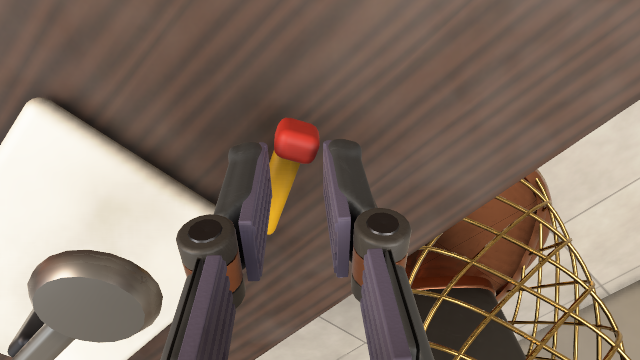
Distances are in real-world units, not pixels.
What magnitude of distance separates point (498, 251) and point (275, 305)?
91.5 centimetres

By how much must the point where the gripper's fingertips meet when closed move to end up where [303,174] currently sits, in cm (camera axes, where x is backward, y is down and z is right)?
(-5.6, -0.7, 0.0)

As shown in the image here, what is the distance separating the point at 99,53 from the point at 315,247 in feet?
0.453

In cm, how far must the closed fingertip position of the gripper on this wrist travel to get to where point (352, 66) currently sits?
6.1

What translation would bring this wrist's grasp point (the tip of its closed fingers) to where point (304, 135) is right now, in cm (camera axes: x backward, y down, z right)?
(-0.3, -2.0, 0.3)

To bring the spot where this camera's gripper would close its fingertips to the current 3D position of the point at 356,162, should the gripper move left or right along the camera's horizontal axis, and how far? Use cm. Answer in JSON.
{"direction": "right", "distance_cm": 2.0}

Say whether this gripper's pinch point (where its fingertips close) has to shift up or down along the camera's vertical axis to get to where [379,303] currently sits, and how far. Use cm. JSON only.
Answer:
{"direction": "down", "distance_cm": 2.2}

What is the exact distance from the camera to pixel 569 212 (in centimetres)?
122.1

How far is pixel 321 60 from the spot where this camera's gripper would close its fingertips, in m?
0.059

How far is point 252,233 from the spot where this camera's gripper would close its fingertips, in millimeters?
32

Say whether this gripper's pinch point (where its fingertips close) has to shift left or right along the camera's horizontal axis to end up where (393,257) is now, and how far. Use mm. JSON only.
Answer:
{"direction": "right", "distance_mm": 26}

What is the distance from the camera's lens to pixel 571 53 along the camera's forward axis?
0.538 feet

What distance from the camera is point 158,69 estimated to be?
0.520 feet

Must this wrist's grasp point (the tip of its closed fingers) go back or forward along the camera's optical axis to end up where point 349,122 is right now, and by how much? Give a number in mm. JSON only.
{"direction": "forward", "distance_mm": 41}

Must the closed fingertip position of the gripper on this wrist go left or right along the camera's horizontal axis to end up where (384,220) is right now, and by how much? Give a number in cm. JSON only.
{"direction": "right", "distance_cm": 2.5}

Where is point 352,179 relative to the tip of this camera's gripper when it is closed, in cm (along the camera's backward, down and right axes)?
(1.6, -0.4, 1.8)

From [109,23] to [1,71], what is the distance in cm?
5.0

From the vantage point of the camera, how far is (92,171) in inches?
6.71

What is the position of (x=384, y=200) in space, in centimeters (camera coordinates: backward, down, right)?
(-20.4, 1.1, 3.3)

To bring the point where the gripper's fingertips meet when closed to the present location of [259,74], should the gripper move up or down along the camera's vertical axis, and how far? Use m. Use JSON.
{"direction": "up", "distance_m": 0.048}
